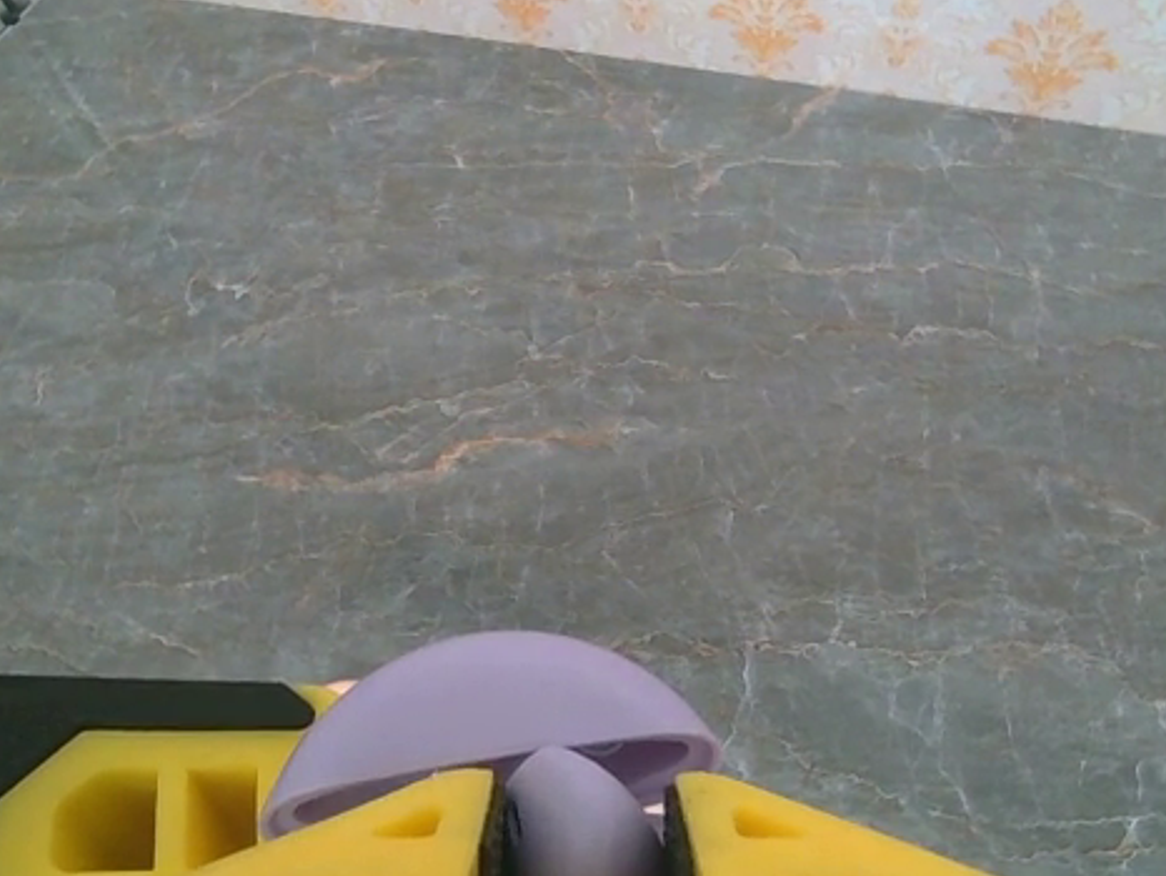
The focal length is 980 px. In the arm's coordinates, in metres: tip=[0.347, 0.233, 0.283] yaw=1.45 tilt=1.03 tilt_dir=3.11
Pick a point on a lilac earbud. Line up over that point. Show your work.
Lilac earbud: pixel (584, 824)
Spot straight below the gripper: (591, 820)
Error right in the image ~ 0.000 m
Error up in the image ~ -0.002 m
Image right, in the arm's axes = (cos(yaw), sin(yaw)) = (cos(1.45), sin(1.45)) = (0.121, 0.993)
Image up, in the arm's axes = (-sin(yaw), cos(yaw)) = (-0.993, 0.121)
Move = error right * image right + error up * image up = 0.000 * (0.121, 0.993) + (-0.002) * (-0.993, 0.121) = (0.002, 0.000) m
New position = tip + move = (0.347, 0.233) + (0.002, 0.000) = (0.349, 0.233) m
Length of the move = sqrt(0.002**2 + 0.000**2) = 0.002 m
Lined up already (within 0.02 m)? 0.002 < 0.02, so yes
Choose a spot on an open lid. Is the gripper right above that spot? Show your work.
Open lid: pixel (491, 724)
Spot straight below the gripper: (591, 820)
Error right in the image ~ -0.009 m
Error up in the image ~ 0.008 m
Image right, in the arm's axes = (cos(yaw), sin(yaw)) = (cos(1.45), sin(1.45)) = (0.121, 0.993)
Image up, in the arm's axes = (-sin(yaw), cos(yaw)) = (-0.993, 0.121)
Move = error right * image right + error up * image up = -0.009 * (0.121, 0.993) + 0.008 * (-0.993, 0.121) = (-0.009, -0.008) m
New position = tip + move = (0.347, 0.233) + (-0.009, -0.008) = (0.338, 0.225) m
Length of the move = sqrt((-0.009)**2 + (-0.008)**2) = 0.012 m
Lined up (within 0.02 m)? 0.012 < 0.02, so yes
